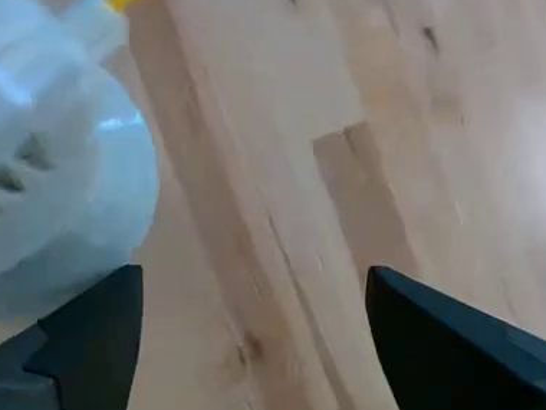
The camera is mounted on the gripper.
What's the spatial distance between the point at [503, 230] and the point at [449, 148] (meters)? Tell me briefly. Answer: The distance of the point at [503, 230] from the point at [449, 148] is about 0.073 meters.
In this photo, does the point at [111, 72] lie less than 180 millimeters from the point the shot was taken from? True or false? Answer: false
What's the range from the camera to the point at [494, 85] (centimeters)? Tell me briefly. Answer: Seen from the camera, the point at [494, 85] lies at a depth of 34.5 centimeters.
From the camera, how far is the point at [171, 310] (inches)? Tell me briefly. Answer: In camera coordinates, the point at [171, 310] has a depth of 10.3 inches.
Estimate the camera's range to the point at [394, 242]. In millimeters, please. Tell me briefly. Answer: In this image, the depth of the point at [394, 242] is roughly 314 millimeters.
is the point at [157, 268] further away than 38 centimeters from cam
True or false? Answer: false
